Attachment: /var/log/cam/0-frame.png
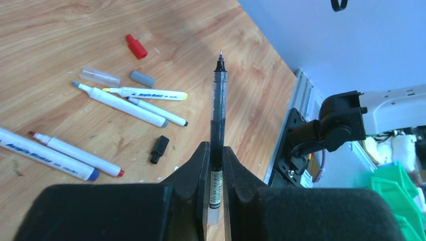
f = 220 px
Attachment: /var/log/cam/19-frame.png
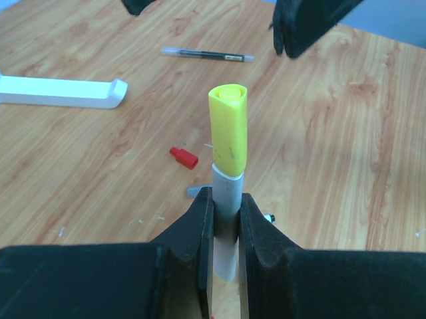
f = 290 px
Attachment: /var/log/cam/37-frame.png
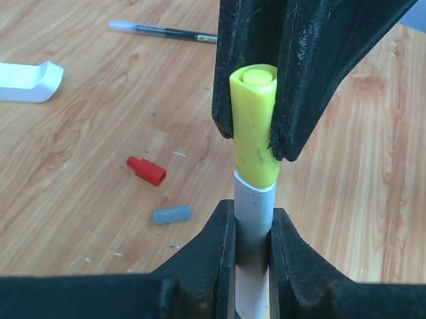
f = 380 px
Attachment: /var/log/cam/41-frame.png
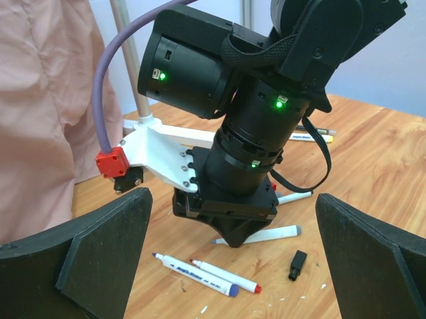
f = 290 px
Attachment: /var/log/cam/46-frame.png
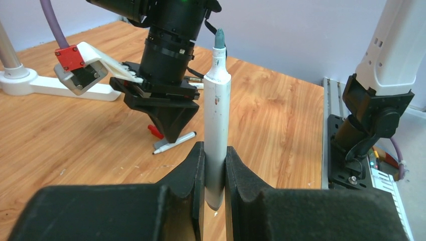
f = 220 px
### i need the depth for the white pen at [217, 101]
From the lens, the white pen at [217, 101] is about 9.7cm away.

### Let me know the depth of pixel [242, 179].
Pixel [242, 179] lies at roughly 8.6cm from the camera.

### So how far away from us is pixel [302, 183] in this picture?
The range from the camera to pixel [302, 183] is 34.7cm.

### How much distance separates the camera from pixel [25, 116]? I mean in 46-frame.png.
The estimated depth of pixel [25, 116] from the camera is 35.9cm.

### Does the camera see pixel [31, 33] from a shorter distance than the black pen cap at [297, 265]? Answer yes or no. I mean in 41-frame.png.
No.

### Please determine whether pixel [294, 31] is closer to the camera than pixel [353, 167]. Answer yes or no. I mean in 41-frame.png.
Yes.

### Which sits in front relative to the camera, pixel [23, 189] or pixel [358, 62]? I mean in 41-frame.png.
Checking pixel [23, 189] against pixel [358, 62], the one with less depth is pixel [23, 189].

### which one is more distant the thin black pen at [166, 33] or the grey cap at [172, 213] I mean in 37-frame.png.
Of the thin black pen at [166, 33] and the grey cap at [172, 213], the more distant from the viewpoint is the thin black pen.

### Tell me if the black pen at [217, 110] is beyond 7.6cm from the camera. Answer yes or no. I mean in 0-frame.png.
Yes.

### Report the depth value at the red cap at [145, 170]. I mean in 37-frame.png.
From the lens, the red cap at [145, 170] is about 32.7cm away.

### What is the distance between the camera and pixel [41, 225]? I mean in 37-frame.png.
The z-distance from the camera to pixel [41, 225] is 30.1cm.

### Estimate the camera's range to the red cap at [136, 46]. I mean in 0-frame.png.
The red cap at [136, 46] is at a depth of 28.8cm.

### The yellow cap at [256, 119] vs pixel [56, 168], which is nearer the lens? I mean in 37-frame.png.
Of the yellow cap at [256, 119] and pixel [56, 168], the one in front from the camera's view is the yellow cap at [256, 119].

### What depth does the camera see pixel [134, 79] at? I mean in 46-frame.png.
The camera is separated from pixel [134, 79] by 23.6cm.

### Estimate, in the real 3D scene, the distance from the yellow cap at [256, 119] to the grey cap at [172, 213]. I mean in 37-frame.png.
The grey cap at [172, 213] lies at a distance from the yellow cap at [256, 119] of about 23.0cm.

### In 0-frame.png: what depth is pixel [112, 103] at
Seen from the camera, pixel [112, 103] lies at a depth of 24.3cm.

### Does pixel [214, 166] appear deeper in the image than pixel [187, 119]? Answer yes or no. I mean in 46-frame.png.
No.

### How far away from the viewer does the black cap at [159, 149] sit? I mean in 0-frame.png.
Relative to the camera, the black cap at [159, 149] sits at a depth of 25.2cm.

